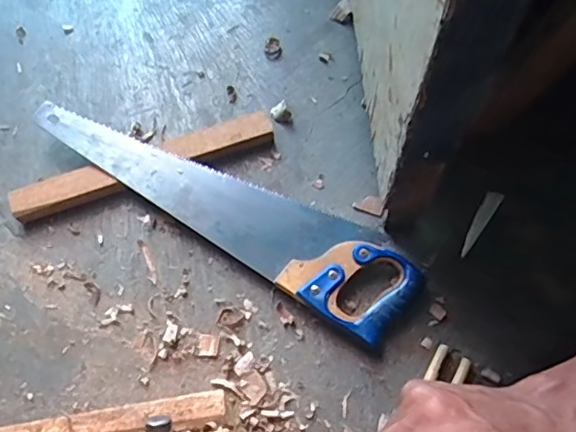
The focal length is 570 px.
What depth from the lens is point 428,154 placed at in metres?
0.499

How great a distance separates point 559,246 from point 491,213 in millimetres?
83

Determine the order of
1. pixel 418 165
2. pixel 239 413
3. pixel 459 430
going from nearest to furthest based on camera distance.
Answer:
pixel 459 430 → pixel 418 165 → pixel 239 413

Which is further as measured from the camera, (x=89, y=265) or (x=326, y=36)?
(x=326, y=36)

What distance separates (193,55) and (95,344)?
0.382 metres

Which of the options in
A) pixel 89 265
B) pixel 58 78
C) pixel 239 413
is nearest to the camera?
pixel 239 413

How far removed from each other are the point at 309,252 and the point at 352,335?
104 millimetres

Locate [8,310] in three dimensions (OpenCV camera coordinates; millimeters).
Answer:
(-304, 103, 615)

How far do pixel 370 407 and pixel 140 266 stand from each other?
0.959 feet

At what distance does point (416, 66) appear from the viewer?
1.386 feet

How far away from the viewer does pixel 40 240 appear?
64.6 cm

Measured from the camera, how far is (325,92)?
72.0 cm

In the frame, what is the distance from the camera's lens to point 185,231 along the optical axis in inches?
25.61

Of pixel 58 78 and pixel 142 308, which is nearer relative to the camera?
pixel 142 308

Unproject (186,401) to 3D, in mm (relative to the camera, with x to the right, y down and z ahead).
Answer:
(-92, 169, 515)

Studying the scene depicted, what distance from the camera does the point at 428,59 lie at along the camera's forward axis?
389 millimetres

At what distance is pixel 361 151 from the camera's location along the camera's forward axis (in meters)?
0.693

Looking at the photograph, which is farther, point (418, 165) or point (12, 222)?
point (12, 222)

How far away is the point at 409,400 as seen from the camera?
0.971ft

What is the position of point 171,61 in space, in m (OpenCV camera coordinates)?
(-0.151, -0.201, 0.736)

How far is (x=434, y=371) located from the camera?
23.25 inches

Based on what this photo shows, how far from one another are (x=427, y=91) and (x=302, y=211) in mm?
249

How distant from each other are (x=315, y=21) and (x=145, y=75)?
233mm
